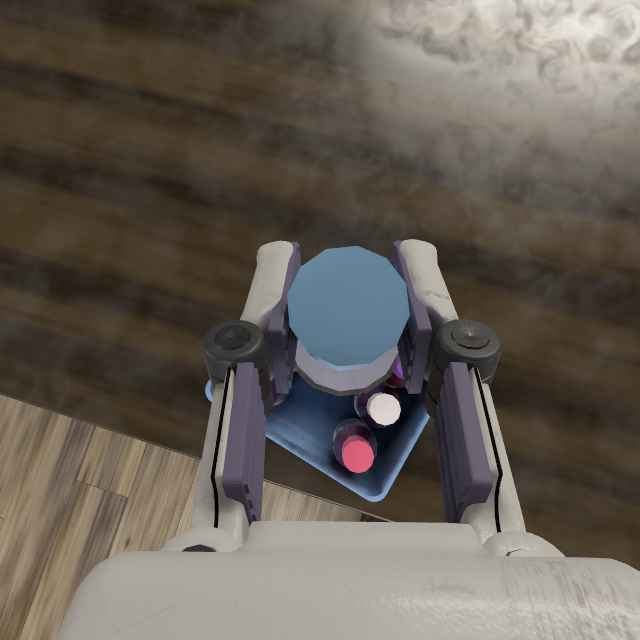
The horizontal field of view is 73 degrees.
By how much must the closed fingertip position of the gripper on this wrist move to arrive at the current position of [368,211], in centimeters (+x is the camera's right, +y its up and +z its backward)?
(3.7, 9.4, -26.8)

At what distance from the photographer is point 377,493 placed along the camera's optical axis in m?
0.306

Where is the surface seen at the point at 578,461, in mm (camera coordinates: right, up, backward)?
(217, -119, -366)

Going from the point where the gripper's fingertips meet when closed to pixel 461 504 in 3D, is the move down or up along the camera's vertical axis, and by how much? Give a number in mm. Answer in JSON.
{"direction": "down", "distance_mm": 41}

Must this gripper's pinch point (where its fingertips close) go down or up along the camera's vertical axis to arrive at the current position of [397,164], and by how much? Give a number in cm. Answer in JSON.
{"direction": "up", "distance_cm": 13.9}

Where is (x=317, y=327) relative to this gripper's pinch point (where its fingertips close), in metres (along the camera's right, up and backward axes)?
(-0.009, -0.009, 0.028)

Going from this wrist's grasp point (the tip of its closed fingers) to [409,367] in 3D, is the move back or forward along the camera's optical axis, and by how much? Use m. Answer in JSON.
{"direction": "back", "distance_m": 0.021}

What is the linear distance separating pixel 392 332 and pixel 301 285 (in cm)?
2.6

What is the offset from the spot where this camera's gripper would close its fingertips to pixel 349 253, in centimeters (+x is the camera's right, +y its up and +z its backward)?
(-0.1, 1.0, 2.5)

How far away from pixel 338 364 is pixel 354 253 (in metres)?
0.028

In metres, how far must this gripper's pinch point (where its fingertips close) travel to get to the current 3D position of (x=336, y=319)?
0.029

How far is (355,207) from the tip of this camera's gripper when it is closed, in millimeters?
287

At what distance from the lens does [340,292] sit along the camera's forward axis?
10.9cm

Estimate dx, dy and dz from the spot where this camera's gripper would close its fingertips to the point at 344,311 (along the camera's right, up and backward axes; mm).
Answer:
(-2, -5, 27)

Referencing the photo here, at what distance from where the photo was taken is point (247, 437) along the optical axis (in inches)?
3.33

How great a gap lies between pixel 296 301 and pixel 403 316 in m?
0.027

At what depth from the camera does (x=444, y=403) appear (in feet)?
0.320

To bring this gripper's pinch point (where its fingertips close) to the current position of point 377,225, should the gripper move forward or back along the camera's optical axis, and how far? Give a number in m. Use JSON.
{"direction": "forward", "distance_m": 0.265}

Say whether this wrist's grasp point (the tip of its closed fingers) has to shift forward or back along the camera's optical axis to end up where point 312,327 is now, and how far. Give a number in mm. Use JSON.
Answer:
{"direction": "back", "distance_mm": 27}

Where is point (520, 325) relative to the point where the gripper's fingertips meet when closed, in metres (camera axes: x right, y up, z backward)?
(0.169, -0.012, -0.248)
